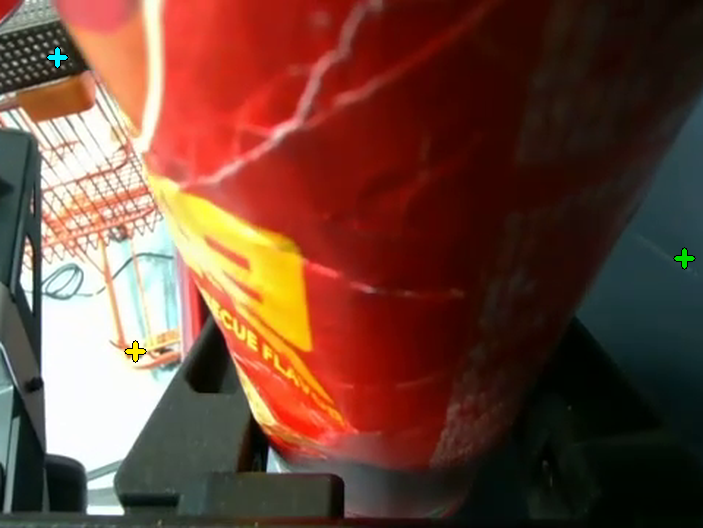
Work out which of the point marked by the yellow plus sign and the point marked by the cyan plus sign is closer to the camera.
point marked by the cyan plus sign
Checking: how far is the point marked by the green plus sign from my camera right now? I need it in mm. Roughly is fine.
199
